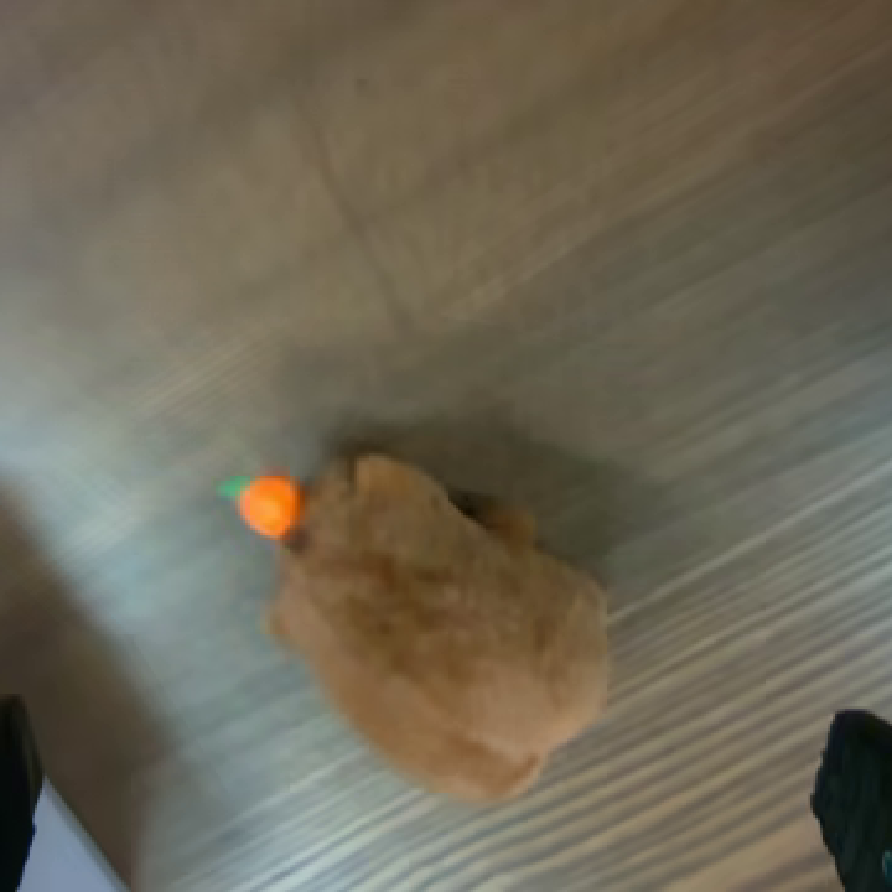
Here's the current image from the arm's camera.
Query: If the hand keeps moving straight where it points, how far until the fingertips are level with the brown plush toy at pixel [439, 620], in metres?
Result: 0.105 m
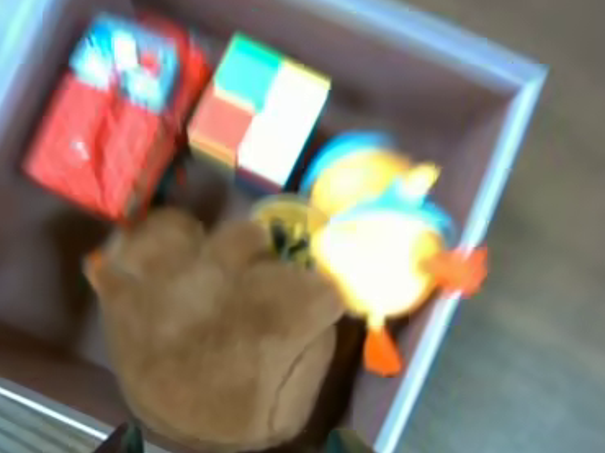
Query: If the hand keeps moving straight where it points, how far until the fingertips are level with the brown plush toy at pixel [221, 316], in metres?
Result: 0.106 m
